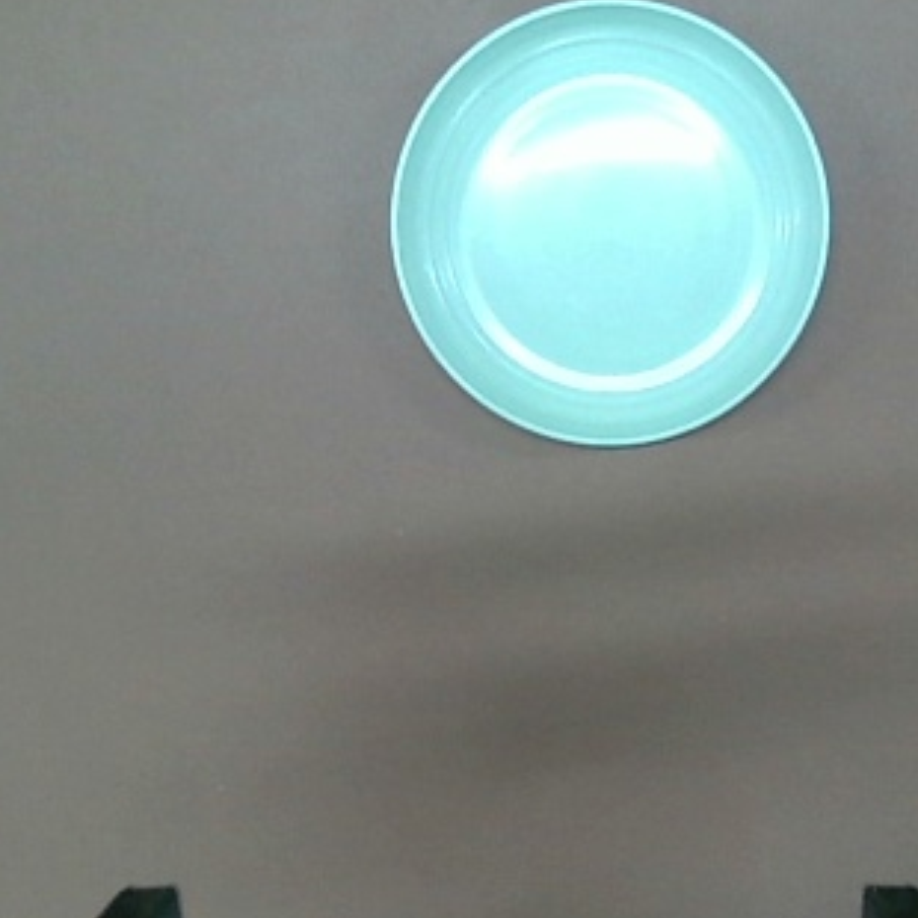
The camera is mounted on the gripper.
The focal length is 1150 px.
Query: Measure the width of the round pale mint-green plate at 611,176 from the image. Use centimeters. Leave out the unit.
Result: 19.7
Query: Depth to the round pale mint-green plate at 611,176, please. Use centimeters. Leave out the unit.
Result: 53.0
